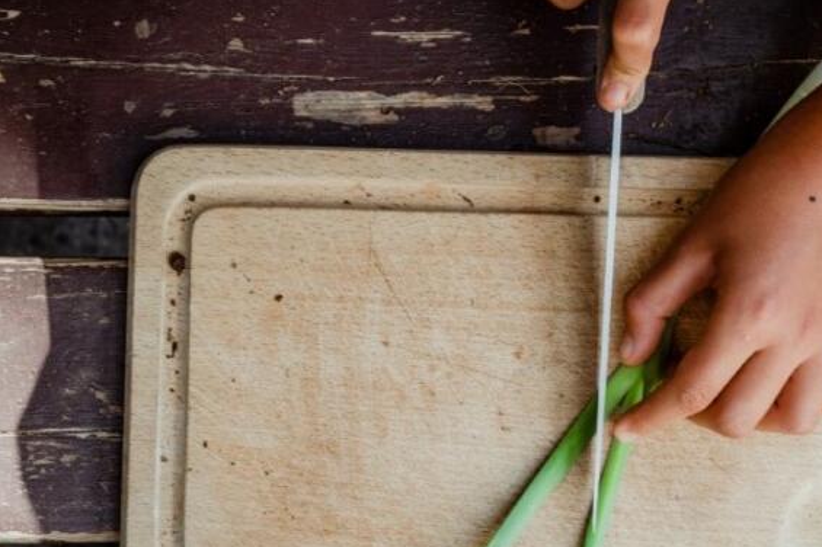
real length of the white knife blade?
6.2 inches
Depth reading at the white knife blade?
24.4 inches
